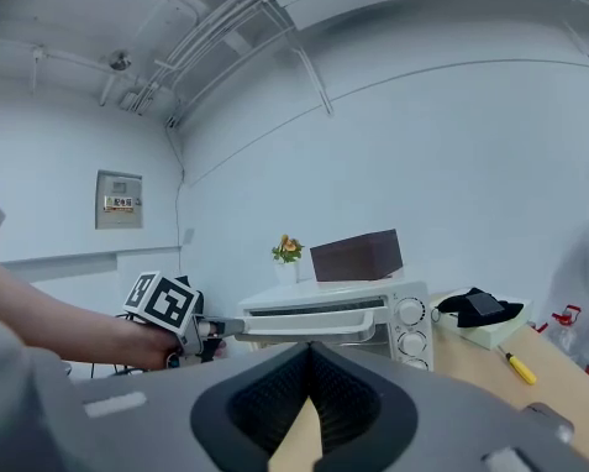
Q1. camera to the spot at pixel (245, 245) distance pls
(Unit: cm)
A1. Around 151.6 cm.

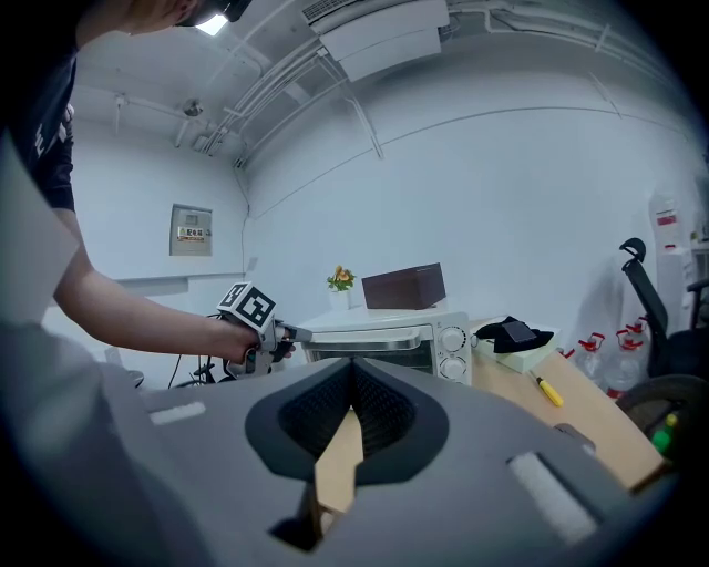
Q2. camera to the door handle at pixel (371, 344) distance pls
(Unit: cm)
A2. Around 31.2 cm.

